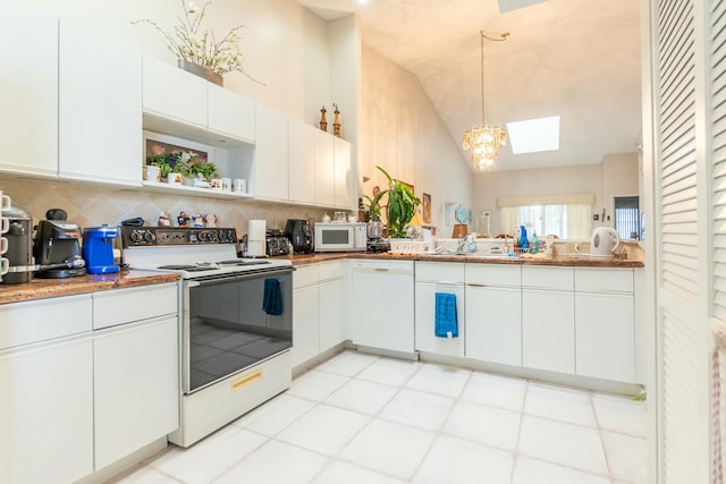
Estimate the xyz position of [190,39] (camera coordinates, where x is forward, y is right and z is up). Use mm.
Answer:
(2357, -1156, 1357)

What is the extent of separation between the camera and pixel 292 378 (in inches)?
101

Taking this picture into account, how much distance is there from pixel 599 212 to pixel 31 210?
31.3ft

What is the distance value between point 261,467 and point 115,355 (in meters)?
0.82

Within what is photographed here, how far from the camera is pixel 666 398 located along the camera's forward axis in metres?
1.17

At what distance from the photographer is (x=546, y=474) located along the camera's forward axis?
1579 millimetres

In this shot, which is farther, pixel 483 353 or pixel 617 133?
pixel 617 133

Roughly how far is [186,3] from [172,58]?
17.5 inches

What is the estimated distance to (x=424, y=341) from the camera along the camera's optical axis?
2863 millimetres

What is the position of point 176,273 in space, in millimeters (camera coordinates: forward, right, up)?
(1736, -919, -156)

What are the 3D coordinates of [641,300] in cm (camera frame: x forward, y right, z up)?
(221, 174, -37)

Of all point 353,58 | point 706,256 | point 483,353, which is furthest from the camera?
point 353,58

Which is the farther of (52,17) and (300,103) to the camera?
(300,103)

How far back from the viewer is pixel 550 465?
1643 millimetres

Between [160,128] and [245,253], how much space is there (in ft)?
3.37

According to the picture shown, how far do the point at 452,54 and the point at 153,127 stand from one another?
4229mm

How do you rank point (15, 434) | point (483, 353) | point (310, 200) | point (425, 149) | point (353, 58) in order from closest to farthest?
point (15, 434), point (483, 353), point (310, 200), point (353, 58), point (425, 149)

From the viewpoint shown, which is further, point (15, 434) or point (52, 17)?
point (52, 17)

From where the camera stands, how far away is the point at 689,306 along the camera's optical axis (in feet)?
3.13

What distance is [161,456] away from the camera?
171 cm

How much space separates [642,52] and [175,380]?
244cm

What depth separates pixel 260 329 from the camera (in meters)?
2.15

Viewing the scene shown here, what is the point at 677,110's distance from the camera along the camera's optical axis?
41.5 inches
